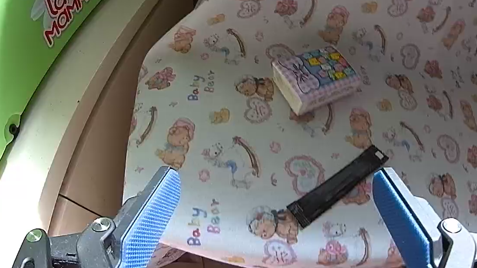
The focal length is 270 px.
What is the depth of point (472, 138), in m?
0.257
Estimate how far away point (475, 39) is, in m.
0.297
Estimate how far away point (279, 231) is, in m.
0.182
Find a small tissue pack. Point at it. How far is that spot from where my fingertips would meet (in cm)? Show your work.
Where the fingertips would meet: at (274, 165), depth: about 13.1 cm
Small tissue pack: at (316, 78), depth: about 24.1 cm
Ahead = object depth - fingertip depth = 24.1 - 13.1 = 11.0 cm
Right of the fingertips: about 3.8 cm
Down from the fingertips: about -5.0 cm
Straight-line distance = sqrt(ahead^2 + right^2 + down^2) = sqrt(11.0^2 + 3.8^2 + (-5.0)^2) = 12.7 cm
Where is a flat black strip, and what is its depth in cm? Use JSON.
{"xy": [337, 187], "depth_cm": 20.3}
